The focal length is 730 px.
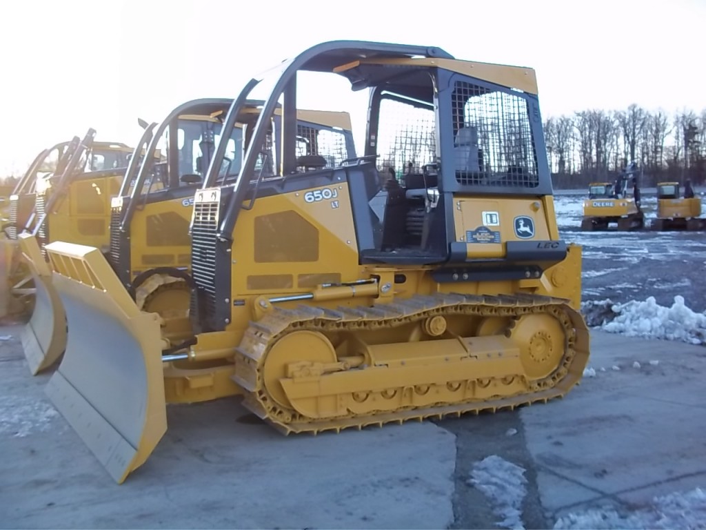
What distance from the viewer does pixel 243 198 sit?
569 cm

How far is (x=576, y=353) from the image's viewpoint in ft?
22.2

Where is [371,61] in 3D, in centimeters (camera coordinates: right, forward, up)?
(15, 614, 170)

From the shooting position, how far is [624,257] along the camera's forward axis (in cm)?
2028

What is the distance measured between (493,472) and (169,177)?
6.17 metres

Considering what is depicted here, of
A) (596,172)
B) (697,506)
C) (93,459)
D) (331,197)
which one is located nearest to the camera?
(697,506)

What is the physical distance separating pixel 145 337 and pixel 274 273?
4.61 ft

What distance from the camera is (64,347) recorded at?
7.75 m

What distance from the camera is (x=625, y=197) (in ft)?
112

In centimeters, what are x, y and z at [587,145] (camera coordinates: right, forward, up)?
(2370, 7438, 1204)

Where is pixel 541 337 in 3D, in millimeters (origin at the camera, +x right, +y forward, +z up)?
(1709, 6656, -653)

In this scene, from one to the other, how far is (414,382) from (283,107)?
2518 millimetres

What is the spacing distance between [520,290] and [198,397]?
10.4ft

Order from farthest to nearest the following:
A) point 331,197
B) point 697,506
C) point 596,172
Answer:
1. point 596,172
2. point 331,197
3. point 697,506

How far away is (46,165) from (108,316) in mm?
11987

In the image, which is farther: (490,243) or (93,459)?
(490,243)

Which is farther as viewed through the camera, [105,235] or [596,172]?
[596,172]

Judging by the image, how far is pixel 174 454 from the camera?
17.2 feet

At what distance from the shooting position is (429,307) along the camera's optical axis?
19.3ft

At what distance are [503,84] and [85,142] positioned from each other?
24.6 ft

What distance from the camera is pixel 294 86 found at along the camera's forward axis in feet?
20.1

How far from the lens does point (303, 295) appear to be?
600 cm

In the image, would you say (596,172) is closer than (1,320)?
No
